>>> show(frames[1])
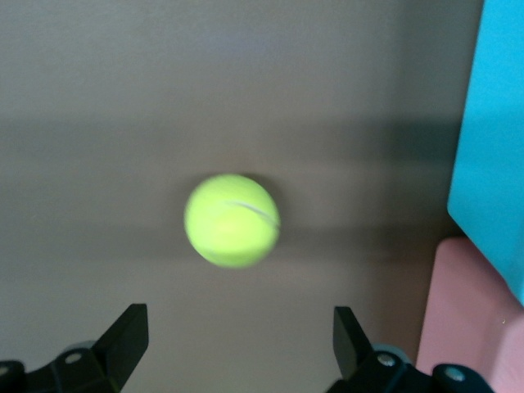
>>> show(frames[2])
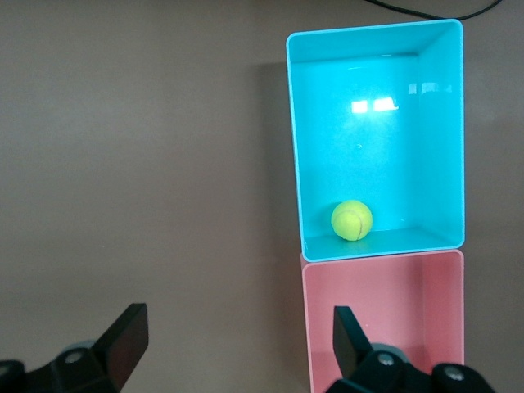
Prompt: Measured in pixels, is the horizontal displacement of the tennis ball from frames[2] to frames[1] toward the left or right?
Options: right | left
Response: left

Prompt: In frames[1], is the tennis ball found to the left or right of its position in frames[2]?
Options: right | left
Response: left

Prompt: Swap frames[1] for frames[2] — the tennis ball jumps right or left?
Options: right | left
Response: right

